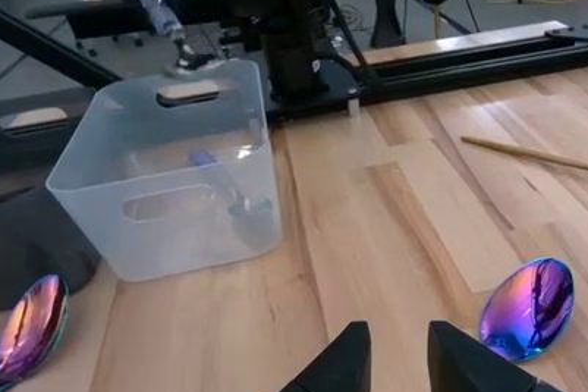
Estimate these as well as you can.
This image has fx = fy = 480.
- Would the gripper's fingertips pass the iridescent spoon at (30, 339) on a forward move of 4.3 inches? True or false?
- false
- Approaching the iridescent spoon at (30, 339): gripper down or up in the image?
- down
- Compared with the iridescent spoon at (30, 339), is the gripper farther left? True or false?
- false
